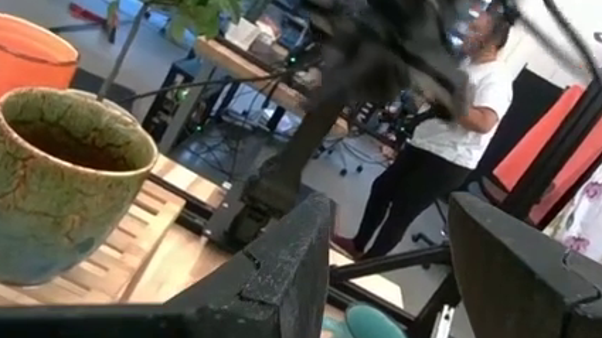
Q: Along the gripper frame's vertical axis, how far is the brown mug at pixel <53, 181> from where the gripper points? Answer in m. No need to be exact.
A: down: 0.06 meters
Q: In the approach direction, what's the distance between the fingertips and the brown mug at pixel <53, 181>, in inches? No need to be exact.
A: 6 inches
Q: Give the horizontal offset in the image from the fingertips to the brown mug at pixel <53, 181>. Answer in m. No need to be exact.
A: left: 0.18 meters
